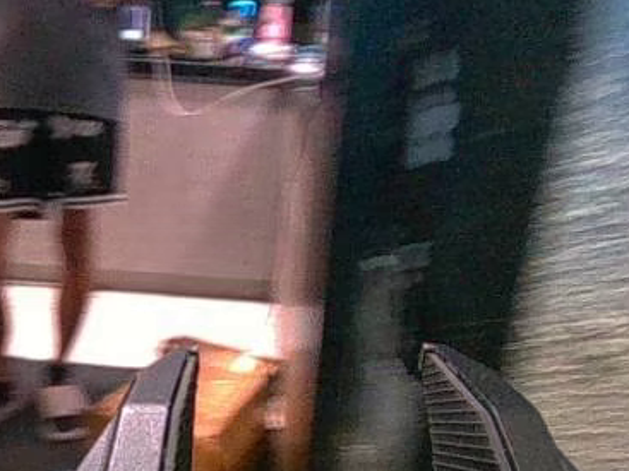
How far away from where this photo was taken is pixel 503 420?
0.287 ft

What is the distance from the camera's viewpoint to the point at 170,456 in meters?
0.074

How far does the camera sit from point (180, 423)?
0.080 m

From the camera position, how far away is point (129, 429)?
8.1 cm

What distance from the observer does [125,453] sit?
0.255ft
